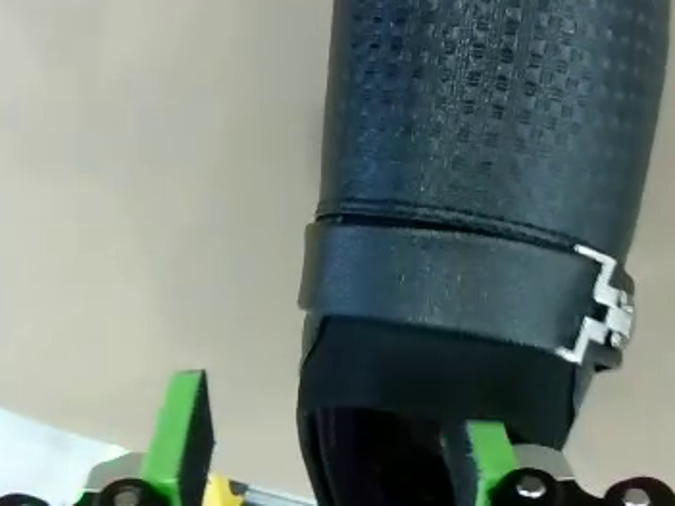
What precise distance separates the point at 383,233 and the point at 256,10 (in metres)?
0.10

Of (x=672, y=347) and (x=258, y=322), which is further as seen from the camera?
(x=258, y=322)

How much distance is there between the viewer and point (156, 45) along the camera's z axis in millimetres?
225

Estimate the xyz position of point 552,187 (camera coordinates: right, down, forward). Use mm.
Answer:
(45, -13, 141)

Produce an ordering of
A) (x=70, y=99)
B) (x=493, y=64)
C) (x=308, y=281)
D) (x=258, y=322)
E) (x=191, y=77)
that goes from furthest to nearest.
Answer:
(x=258, y=322), (x=70, y=99), (x=191, y=77), (x=308, y=281), (x=493, y=64)

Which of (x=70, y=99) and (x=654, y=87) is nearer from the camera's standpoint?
(x=654, y=87)

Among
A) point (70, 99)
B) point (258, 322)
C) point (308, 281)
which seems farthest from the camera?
point (258, 322)

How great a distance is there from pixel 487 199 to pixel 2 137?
0.722 ft

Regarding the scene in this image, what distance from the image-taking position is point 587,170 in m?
0.14

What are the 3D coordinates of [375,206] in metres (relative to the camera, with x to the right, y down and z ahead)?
(0.008, -0.010, 0.147)

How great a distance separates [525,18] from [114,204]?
191 millimetres

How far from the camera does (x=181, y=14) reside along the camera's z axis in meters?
0.22

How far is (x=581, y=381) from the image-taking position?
0.513 feet

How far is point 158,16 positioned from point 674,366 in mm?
222

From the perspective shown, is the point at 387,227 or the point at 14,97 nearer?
the point at 387,227

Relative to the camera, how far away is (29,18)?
233mm

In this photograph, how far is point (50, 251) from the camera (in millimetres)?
301

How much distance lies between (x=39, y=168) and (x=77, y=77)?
5.2 cm

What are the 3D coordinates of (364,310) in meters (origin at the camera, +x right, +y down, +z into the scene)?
(0.006, 0.012, 0.146)

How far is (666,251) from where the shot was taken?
0.701ft

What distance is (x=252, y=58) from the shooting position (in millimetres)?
218

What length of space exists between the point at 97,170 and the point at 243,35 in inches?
3.56

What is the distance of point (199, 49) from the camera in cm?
22.2
